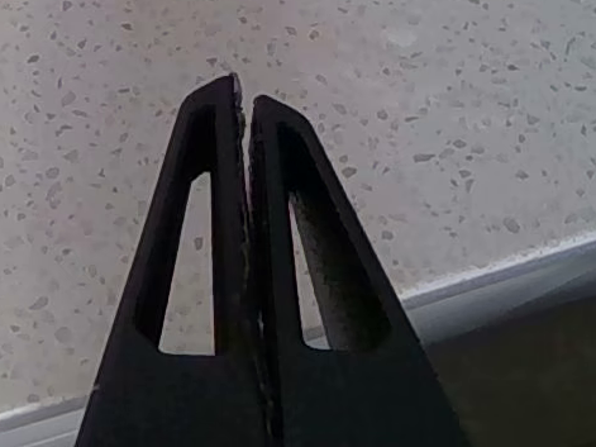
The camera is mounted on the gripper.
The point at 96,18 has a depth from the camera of 28.0cm.
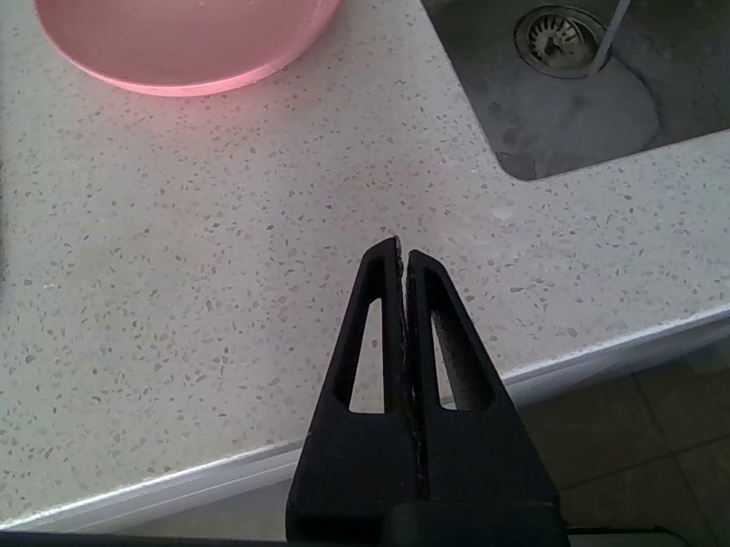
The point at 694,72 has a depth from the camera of 62.8cm.
